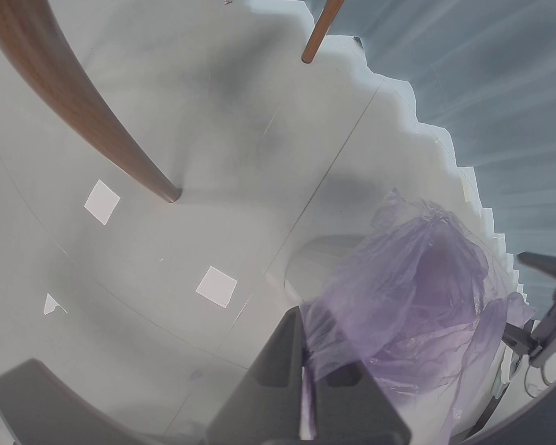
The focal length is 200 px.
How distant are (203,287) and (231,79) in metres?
0.418

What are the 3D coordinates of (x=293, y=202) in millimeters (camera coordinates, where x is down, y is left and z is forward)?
(-40, -30, 390)

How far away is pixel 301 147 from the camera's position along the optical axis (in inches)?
15.51

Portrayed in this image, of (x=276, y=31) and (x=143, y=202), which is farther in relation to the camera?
(x=276, y=31)

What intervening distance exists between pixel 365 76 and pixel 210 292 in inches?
25.72

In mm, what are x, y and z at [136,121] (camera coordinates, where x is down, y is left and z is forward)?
(-187, 281, 318)

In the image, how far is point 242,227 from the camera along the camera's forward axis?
36.8 cm

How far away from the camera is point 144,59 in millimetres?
310

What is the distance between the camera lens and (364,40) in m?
0.378

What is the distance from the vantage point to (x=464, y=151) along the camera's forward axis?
0.438m

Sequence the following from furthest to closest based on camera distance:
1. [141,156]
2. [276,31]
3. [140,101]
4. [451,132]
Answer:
1. [451,132]
2. [276,31]
3. [140,101]
4. [141,156]

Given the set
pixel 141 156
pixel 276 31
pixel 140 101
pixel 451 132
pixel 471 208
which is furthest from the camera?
pixel 471 208

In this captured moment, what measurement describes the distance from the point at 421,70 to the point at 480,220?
628mm

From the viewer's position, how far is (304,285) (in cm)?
39.1

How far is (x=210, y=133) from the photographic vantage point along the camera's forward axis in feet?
1.155

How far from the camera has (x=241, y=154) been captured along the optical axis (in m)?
0.366

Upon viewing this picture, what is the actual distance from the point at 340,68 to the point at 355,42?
0.508ft

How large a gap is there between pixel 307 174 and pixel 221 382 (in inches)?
18.16

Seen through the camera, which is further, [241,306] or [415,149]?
[415,149]

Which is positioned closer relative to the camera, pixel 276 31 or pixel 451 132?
pixel 276 31

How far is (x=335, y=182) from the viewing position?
0.412m

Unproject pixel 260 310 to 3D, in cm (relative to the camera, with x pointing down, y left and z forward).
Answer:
(17.0, 3.6, 37.1)

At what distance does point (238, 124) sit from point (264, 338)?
0.424m
